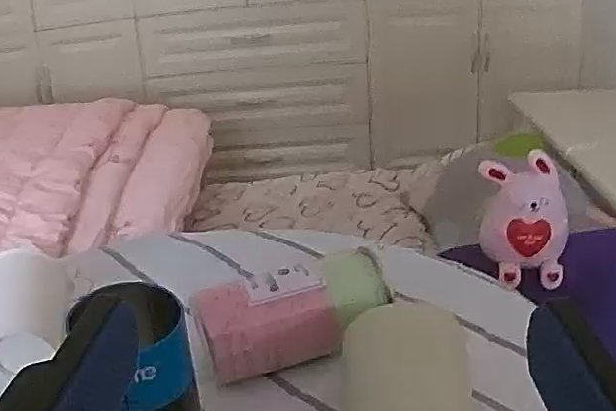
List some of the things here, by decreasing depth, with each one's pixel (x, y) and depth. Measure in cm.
1. pink rabbit toy: [524, 224], 70.4 cm
2. pink bottle: [299, 311], 38.4 cm

